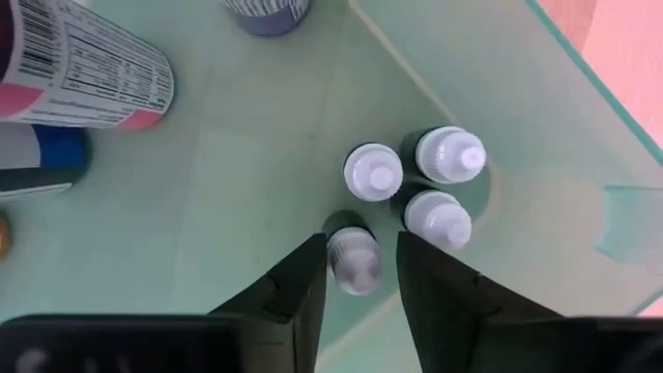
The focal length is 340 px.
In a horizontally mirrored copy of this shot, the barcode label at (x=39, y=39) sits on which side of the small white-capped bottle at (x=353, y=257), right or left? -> Right
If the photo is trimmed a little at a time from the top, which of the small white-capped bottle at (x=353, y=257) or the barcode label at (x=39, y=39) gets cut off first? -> The barcode label
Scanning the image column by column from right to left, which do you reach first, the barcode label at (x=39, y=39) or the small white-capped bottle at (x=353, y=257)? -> The small white-capped bottle
